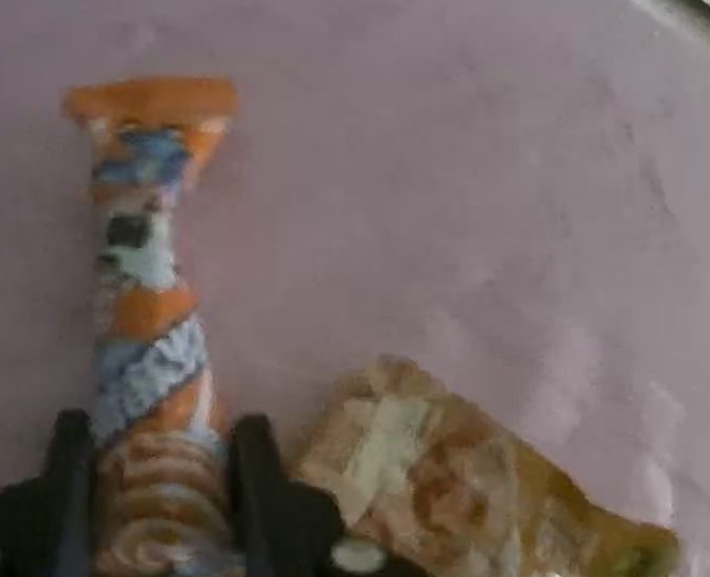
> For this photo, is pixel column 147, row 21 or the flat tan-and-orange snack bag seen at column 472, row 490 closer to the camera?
The flat tan-and-orange snack bag seen at column 472, row 490 is the nearer one.
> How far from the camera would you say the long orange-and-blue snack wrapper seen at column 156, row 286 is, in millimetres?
Looks like 121 millimetres.
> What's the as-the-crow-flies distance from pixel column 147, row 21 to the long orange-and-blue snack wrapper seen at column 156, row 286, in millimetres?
About 104 millimetres.
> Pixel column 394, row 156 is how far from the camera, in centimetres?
I'd say 18.0 centimetres.
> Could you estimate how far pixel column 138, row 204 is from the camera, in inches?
5.0 inches, roughly.
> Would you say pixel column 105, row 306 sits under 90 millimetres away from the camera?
no
